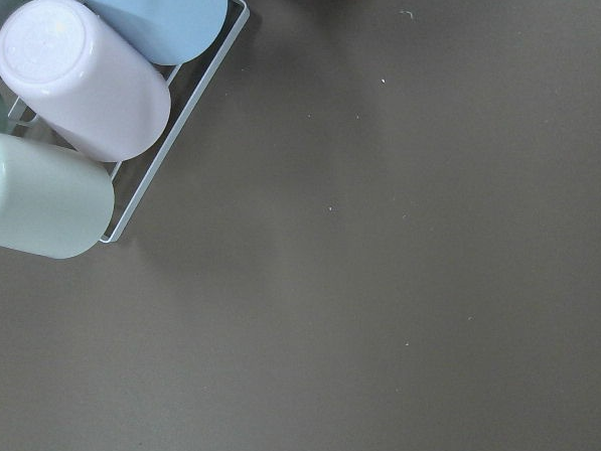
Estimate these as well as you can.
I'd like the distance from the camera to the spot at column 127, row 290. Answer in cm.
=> About 40.4 centimetres.
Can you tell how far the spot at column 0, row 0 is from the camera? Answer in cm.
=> Its depth is about 26.6 centimetres.
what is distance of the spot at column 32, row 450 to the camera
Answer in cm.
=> Depth: 42.2 centimetres.
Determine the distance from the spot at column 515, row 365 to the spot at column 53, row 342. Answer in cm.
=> Looks like 39.4 centimetres.
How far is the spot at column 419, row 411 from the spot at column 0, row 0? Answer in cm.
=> Close to 41.0 centimetres.
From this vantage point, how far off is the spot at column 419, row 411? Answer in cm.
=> 38.8 centimetres or so.
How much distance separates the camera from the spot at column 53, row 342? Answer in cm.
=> Around 41.3 centimetres.
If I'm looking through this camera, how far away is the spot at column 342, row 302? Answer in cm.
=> Roughly 38.8 centimetres from the viewpoint.
